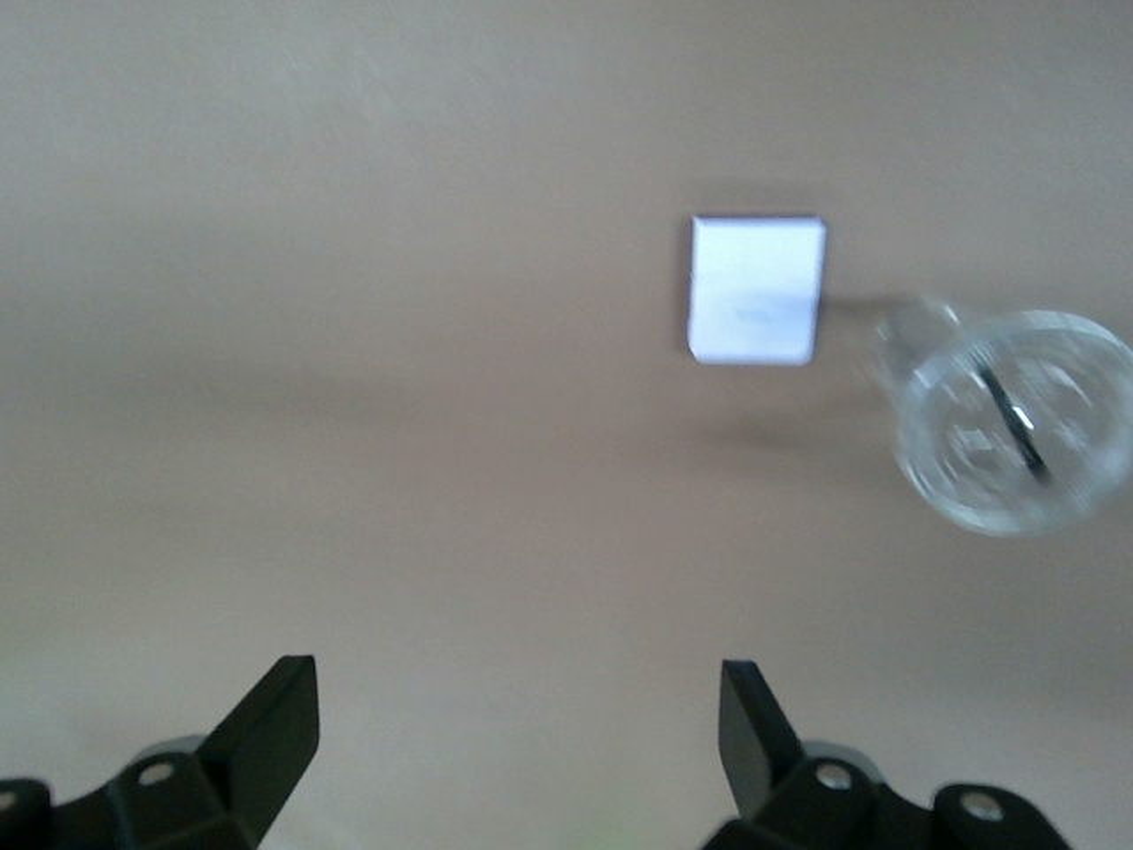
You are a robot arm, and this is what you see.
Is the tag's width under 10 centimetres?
yes
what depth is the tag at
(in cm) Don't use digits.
forty-one centimetres
